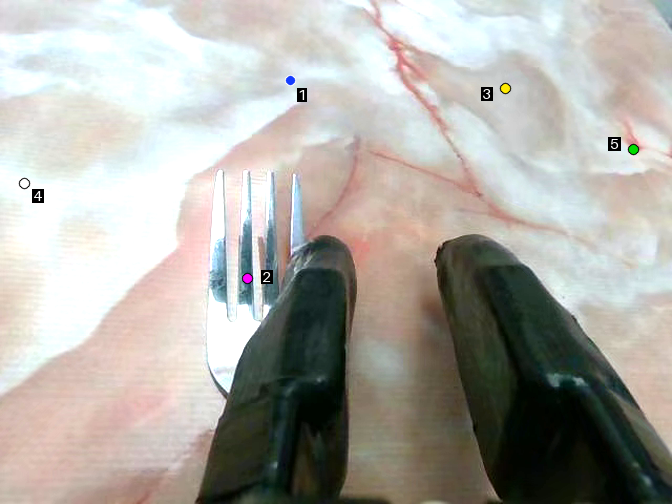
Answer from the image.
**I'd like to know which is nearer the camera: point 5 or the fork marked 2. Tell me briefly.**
The fork marked 2 is closer.

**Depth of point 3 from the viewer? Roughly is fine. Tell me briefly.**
I'd say 18 cm.

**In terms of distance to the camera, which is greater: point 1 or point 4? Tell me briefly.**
Point 1 is more distant.

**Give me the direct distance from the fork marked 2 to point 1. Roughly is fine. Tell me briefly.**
It comes to 8 cm.

